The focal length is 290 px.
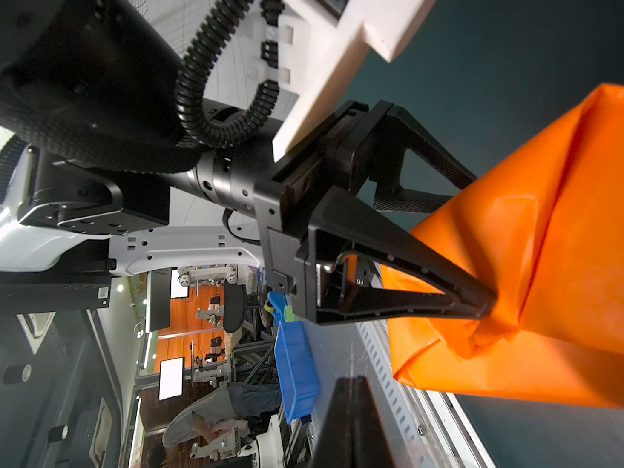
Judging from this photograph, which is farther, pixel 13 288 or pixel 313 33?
pixel 13 288

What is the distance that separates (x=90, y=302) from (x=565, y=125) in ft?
1.60

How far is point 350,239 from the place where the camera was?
11.1 cm

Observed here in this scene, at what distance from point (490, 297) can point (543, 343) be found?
0.02 metres

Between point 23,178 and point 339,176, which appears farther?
point 23,178

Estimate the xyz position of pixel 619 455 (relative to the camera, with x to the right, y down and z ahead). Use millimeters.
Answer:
(195, 132, 162)

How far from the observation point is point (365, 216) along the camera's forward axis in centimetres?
11.4

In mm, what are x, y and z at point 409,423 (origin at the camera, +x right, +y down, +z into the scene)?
(123, 219, 346)

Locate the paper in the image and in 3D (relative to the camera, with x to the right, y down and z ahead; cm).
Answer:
(614,271), at (9.2, 1.1, 7.8)

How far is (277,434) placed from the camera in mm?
876

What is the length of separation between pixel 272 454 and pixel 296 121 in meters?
0.97

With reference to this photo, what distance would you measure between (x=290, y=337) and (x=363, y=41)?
0.68m

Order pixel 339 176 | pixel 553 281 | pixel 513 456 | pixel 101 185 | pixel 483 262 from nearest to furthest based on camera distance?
pixel 553 281 < pixel 483 262 < pixel 339 176 < pixel 101 185 < pixel 513 456

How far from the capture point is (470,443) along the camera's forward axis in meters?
0.26

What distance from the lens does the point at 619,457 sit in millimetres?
161

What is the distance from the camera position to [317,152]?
139 millimetres

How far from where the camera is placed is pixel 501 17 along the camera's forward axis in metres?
0.24

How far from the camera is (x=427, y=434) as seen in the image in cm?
31.6
